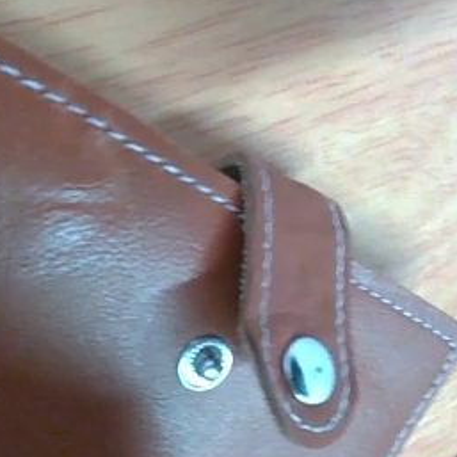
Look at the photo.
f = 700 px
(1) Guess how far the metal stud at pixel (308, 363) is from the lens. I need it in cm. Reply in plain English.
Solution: The distance between the lens and the metal stud at pixel (308, 363) is 9.8 centimeters.
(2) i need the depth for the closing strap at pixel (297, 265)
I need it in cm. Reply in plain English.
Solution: From the lens, the closing strap at pixel (297, 265) is about 10.0 centimeters away.
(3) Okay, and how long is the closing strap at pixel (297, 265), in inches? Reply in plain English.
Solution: At its longest, the closing strap at pixel (297, 265) measures roughly 1.5 inches.
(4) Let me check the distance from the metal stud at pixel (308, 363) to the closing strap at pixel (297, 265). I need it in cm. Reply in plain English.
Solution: The direct distance between the metal stud at pixel (308, 363) and the closing strap at pixel (297, 265) works out to 1.4 centimeters.
